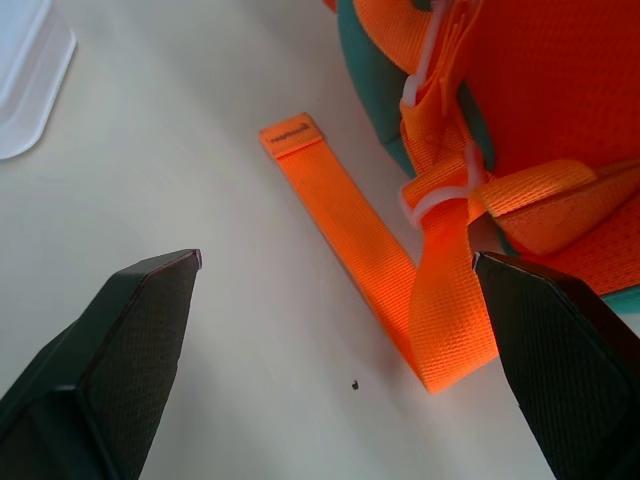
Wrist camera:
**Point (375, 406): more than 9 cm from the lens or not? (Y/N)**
Y

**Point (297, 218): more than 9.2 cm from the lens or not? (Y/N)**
Y

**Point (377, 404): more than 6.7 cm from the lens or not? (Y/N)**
Y

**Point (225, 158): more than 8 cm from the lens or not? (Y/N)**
Y

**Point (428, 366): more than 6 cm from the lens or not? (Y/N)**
Y

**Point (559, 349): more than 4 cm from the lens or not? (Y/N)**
Y

